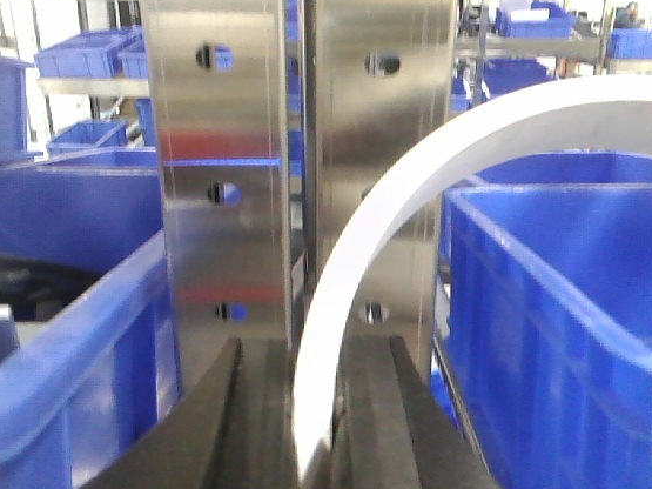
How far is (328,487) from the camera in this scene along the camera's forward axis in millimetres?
85

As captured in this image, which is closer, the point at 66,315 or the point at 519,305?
the point at 66,315

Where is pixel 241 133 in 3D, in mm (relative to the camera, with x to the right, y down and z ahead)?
(-29, -38, 198)

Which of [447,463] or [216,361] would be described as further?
[216,361]

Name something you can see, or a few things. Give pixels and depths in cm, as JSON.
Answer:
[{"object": "white curved PVC pipe", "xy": [411, 179], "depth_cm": 11.0}, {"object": "blue bin", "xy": [576, 306], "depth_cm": 26.4}]

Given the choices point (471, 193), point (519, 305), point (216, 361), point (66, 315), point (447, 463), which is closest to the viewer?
point (447, 463)

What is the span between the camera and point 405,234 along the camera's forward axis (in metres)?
0.224

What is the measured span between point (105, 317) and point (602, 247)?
50.5 centimetres

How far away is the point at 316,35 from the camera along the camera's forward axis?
19.4 cm

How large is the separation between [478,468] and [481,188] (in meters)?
0.519

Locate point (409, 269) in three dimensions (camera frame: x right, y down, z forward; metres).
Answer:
(0.032, 0.010, 0.226)

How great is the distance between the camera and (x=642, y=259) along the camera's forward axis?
58.4 cm

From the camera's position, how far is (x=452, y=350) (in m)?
0.568

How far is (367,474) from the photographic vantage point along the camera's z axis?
7.5 cm

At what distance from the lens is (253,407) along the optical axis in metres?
0.094

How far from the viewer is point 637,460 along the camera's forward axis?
227mm

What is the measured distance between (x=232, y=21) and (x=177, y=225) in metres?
0.074

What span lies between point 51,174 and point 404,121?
52.9 centimetres
